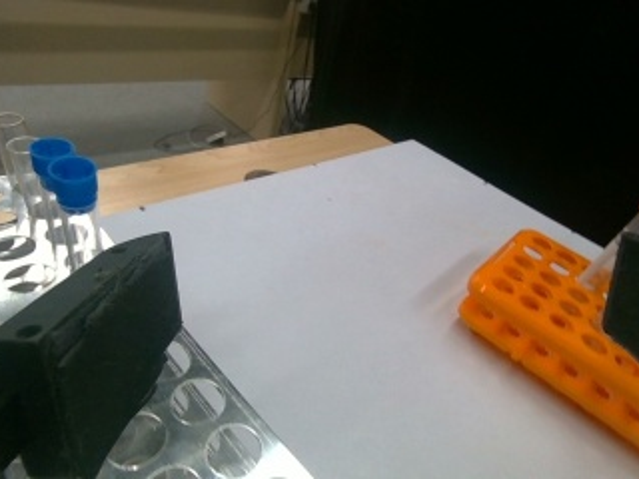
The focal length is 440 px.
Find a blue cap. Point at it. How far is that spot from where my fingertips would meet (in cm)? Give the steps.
Where the fingertips would meet: at (383, 247), depth ≈ 11.2 cm
Blue cap: at (72, 182), depth ≈ 16.1 cm
Forward = object depth - fingertip depth = 16.1 - 11.2 = 4.9 cm
Right of the fingertips ≈ -11.2 cm
Down from the fingertips ≈ -2.3 cm
Straight-line distance = √(forward² + right² + down²) = √(4.9² + (-11.2)² + (-2.3)²) = 12.4 cm
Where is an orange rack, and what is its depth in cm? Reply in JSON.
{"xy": [530, 308], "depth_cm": 30.8}
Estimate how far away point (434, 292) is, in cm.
36.3
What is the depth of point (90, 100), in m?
2.008
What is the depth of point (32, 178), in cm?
22.1
